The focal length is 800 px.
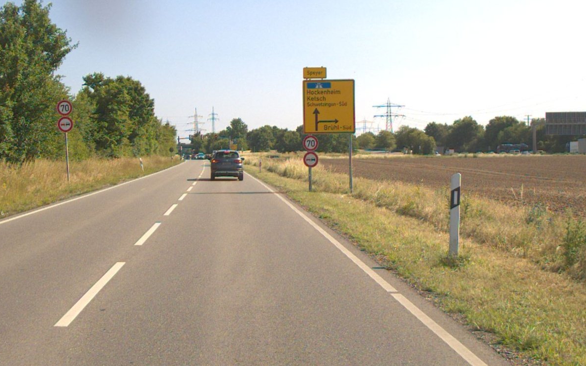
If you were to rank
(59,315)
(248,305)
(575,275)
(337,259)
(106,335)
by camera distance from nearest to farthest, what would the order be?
(106,335) → (59,315) → (248,305) → (575,275) → (337,259)

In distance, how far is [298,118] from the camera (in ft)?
101

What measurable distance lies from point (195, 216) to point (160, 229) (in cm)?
334

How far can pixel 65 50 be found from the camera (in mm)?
35908

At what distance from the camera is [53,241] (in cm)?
1316

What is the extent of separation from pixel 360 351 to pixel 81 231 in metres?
9.57

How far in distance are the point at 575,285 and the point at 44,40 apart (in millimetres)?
29242

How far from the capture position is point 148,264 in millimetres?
10557

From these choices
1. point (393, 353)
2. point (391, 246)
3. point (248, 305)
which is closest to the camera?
point (393, 353)

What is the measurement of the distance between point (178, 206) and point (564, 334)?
1573cm

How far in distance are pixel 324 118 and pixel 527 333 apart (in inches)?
963

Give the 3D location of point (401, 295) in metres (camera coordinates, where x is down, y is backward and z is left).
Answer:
(1.14, -8.59, -1.15)

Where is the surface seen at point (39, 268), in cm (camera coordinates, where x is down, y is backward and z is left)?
(105, -1016, 328)

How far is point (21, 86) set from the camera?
31.7 meters

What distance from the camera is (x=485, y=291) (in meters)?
8.74

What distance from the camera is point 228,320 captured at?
7208 millimetres

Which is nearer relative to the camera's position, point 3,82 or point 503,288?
point 503,288

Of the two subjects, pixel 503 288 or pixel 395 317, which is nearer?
pixel 395 317

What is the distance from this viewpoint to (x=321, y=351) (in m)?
6.15

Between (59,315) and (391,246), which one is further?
(391,246)

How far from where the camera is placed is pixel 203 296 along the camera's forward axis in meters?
8.45

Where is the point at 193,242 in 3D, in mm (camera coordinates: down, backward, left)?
(947, -13205, 1651)

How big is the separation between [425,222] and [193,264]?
858 cm
